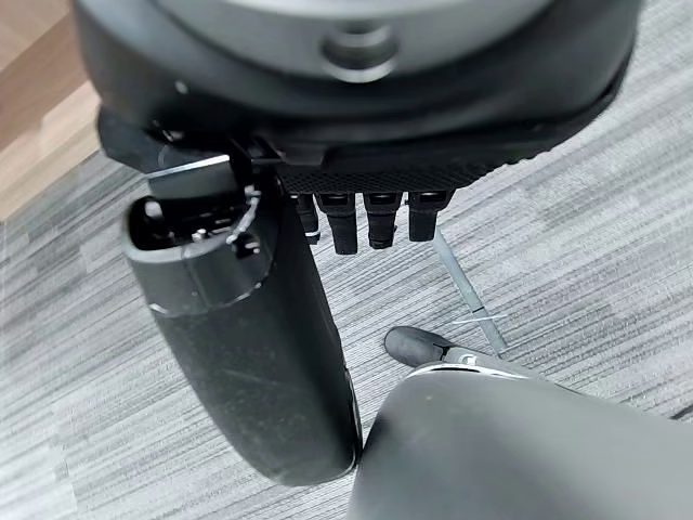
Query: Which has the lower depth value, the spot at [584, 452] or the spot at [180, 459]? Reply in plain English.
Result: Looks like the spot at [584, 452].
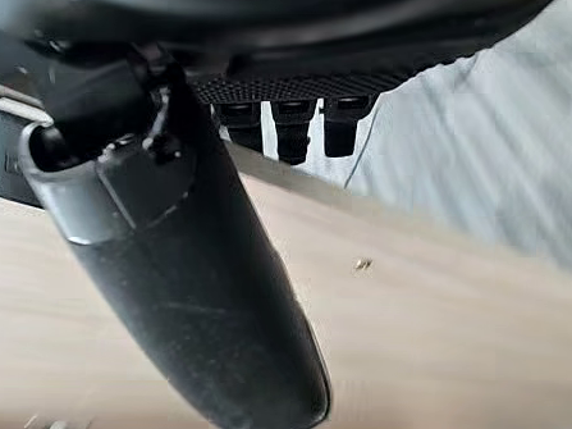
Query: Which has the lower depth value, the spot at [351, 121] or the spot at [504, 208]? Reply in plain English.
Result: Looks like the spot at [351, 121].
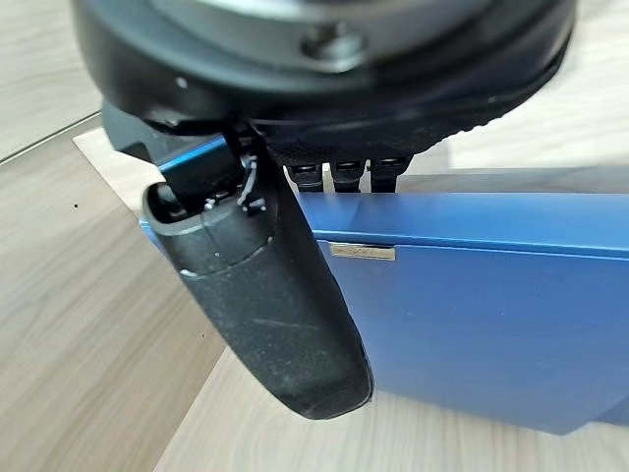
Query: Which has the lower depth value, the spot at [625, 306] or the spot at [91, 168]? Reply in plain English.
Result: Looks like the spot at [625, 306].
